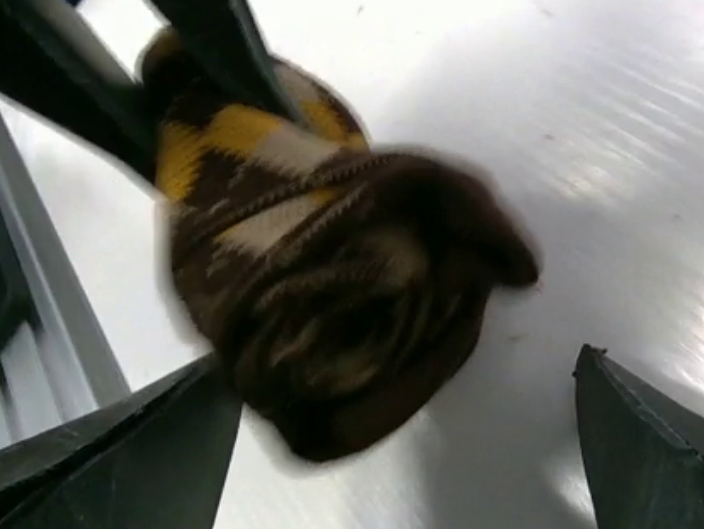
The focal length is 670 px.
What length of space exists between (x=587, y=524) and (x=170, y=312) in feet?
0.59

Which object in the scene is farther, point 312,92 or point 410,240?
point 312,92

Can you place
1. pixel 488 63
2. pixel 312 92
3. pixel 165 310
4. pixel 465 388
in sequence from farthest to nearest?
pixel 165 310
pixel 488 63
pixel 465 388
pixel 312 92

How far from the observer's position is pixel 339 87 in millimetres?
248

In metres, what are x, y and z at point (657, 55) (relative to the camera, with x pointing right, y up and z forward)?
(0.079, 0.054, 0.167)

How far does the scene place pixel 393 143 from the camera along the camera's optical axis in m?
0.22

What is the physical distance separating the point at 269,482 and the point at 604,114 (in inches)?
5.57

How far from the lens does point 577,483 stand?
141mm

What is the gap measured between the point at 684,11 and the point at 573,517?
0.13 meters

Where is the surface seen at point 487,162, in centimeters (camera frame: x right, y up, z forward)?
(3.9, 2.9, 19.1)

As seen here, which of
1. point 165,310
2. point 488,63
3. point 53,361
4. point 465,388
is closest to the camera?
point 465,388

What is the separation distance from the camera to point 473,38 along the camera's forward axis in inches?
8.37

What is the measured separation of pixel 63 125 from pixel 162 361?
0.493 ft

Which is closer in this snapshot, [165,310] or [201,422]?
[201,422]

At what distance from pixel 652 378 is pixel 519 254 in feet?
0.19

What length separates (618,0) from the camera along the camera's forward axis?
0.18m

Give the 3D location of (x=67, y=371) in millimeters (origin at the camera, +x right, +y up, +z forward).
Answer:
(-119, -45, 294)

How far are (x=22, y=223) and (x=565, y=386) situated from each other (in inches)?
12.72

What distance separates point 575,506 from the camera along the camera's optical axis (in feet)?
0.46

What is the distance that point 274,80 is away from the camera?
0.13 m

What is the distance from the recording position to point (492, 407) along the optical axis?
0.16 metres

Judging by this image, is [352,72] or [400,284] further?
[352,72]

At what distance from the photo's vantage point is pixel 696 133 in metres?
0.15
